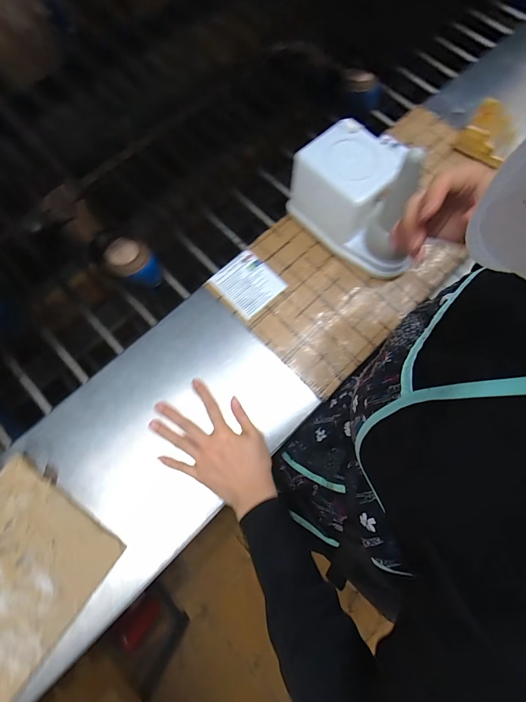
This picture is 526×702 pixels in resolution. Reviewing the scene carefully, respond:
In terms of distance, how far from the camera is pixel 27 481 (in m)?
0.396

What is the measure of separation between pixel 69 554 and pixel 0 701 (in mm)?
135

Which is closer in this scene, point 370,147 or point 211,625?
point 370,147

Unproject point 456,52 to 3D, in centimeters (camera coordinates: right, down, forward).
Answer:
(39.4, -60.8, 67.8)

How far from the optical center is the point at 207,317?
0.479 meters

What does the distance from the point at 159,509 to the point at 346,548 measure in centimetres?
22.5

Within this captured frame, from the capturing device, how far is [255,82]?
69.1cm

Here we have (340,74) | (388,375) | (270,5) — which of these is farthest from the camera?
(270,5)

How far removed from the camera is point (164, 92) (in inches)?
42.53

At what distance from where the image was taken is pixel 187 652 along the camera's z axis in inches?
39.42

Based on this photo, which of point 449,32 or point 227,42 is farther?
point 227,42

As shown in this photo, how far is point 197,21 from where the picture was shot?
103.0cm

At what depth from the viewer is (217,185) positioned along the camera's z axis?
133.3cm

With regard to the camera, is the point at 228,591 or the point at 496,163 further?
the point at 228,591

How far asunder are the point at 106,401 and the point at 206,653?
1034mm

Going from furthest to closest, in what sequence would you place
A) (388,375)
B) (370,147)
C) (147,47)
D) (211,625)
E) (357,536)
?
1. (211,625)
2. (147,47)
3. (370,147)
4. (357,536)
5. (388,375)

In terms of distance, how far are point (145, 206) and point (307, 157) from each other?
1.130 m

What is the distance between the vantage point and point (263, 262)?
0.487 m

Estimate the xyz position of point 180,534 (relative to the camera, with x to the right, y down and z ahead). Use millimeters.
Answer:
(-96, 213, 388)

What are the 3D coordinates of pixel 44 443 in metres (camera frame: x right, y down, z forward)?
(-0.272, 0.116, 0.415)

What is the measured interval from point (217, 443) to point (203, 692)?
109.1 centimetres

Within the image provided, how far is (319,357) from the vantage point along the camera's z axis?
0.447 metres

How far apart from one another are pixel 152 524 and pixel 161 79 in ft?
4.104
